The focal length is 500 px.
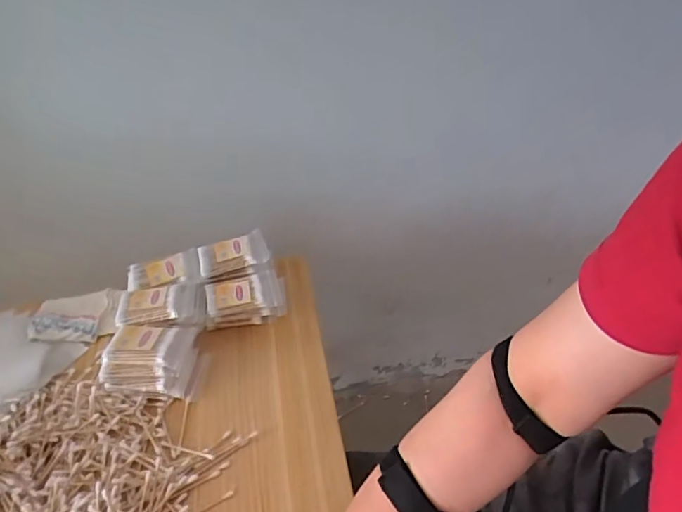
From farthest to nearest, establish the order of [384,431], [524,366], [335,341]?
1. [384,431]
2. [335,341]
3. [524,366]

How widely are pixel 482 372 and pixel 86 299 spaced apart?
1.666 ft

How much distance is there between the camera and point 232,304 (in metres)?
0.574

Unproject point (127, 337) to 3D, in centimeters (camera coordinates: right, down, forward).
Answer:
(-22.9, 8.7, 53.2)

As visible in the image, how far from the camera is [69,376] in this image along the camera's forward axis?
567 millimetres

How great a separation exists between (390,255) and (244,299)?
307 millimetres

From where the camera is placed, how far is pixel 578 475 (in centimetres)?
42.5

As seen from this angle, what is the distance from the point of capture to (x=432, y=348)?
3.055 ft

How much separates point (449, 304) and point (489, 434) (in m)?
0.540

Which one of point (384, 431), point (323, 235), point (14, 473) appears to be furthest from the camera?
point (384, 431)

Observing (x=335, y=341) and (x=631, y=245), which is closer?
(x=631, y=245)

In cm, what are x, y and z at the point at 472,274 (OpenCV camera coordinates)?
(22.4, 3.2, 84.9)

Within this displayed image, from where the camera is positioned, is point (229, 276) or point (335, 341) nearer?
point (229, 276)

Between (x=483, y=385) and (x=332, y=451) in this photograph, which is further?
(x=332, y=451)

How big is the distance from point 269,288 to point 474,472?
1.050 feet

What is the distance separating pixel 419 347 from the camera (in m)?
0.922

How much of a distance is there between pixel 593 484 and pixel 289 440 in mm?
275

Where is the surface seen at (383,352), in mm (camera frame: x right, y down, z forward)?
(79, 179, 920)

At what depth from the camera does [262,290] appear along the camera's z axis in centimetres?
57.9

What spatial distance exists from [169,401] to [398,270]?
0.422 metres

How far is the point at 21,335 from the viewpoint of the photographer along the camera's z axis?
23.51 inches

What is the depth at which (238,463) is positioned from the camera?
48.5cm

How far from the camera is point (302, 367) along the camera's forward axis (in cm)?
53.8
